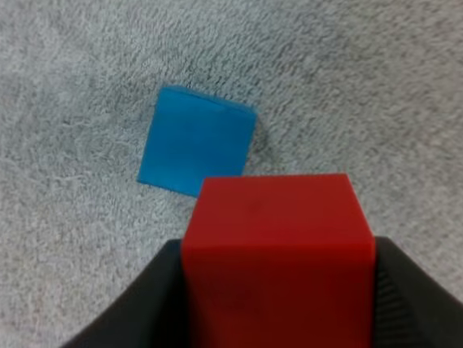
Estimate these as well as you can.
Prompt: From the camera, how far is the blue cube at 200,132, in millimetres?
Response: ~212 mm.

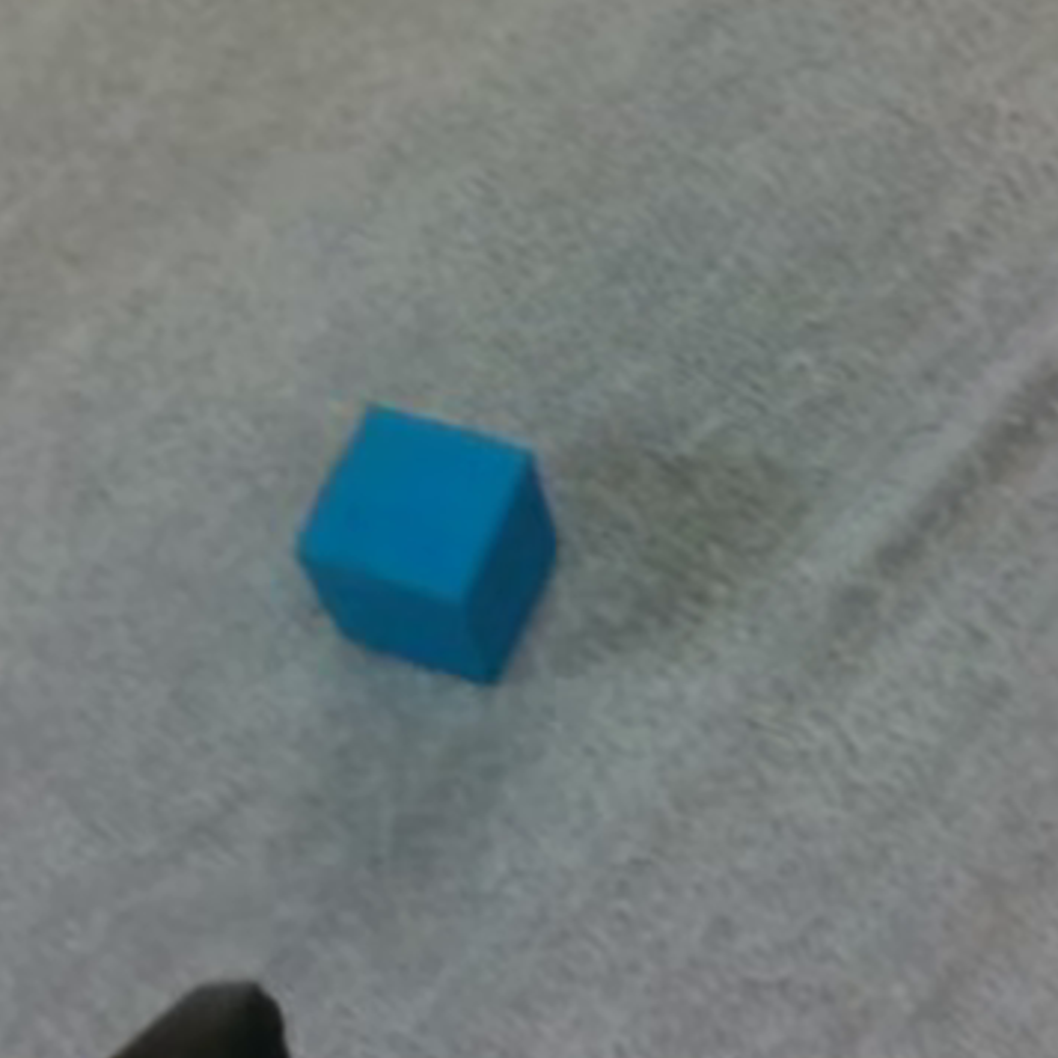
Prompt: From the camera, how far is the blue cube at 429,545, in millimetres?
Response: ~337 mm.

